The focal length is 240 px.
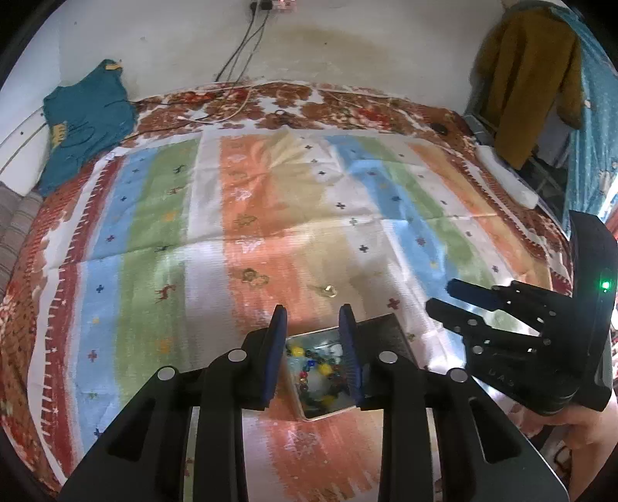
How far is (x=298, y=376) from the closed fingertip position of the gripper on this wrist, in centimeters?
17.1

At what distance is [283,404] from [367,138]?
0.775 meters

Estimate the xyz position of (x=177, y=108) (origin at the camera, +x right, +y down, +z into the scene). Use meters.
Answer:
(-0.488, -0.524, 0.629)

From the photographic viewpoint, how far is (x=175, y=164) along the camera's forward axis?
469 mm

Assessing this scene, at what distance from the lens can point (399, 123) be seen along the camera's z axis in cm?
84.3

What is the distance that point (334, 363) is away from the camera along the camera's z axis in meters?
0.272

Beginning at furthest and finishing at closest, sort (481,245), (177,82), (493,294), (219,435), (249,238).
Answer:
(177,82) → (481,245) → (249,238) → (493,294) → (219,435)

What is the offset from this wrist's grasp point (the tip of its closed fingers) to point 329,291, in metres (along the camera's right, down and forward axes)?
(0.024, 0.020, 0.220)

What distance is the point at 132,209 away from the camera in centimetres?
36.9

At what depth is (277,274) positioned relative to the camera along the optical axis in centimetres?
35.4

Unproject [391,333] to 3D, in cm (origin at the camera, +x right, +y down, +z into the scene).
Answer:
(9.3, 9.3, 26.1)

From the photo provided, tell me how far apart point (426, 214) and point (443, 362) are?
1.145 feet

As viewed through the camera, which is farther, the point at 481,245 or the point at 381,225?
the point at 481,245

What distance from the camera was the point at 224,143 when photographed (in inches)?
21.63

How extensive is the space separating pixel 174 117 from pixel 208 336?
0.741 metres

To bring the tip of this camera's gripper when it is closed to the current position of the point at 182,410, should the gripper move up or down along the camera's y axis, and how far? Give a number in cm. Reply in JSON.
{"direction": "down", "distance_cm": 1.9}

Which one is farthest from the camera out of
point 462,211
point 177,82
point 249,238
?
point 177,82

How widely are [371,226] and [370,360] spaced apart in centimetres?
37.3

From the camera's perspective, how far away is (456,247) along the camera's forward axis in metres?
0.464

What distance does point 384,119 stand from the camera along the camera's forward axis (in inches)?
32.62

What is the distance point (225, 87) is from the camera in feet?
2.389

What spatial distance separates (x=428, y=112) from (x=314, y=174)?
0.888 meters

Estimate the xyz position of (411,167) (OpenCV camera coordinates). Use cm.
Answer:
(30.6, -27.1, 65.6)

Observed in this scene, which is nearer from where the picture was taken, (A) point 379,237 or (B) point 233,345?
(B) point 233,345

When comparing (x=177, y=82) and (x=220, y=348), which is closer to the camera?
(x=220, y=348)

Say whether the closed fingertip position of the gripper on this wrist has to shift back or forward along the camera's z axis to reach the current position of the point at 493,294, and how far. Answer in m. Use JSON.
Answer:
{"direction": "forward", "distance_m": 0.030}

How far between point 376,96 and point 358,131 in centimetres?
35.3
